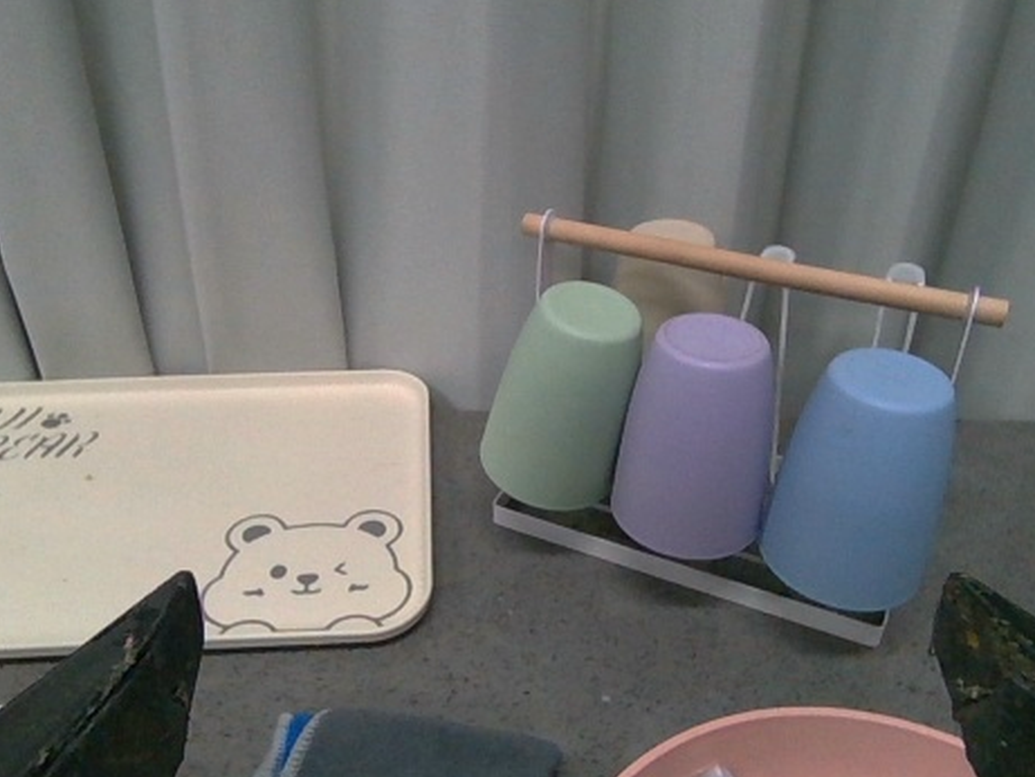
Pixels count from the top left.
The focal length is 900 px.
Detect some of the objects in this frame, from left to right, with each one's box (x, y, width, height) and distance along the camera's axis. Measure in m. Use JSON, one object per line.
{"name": "green cup", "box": [480, 281, 162, 229], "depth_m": 0.454}
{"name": "purple cup", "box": [611, 312, 164, 247], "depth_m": 0.424}
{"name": "beige cup", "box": [613, 218, 112, 130], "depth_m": 0.523}
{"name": "blue cup", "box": [759, 348, 197, 263], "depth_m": 0.393}

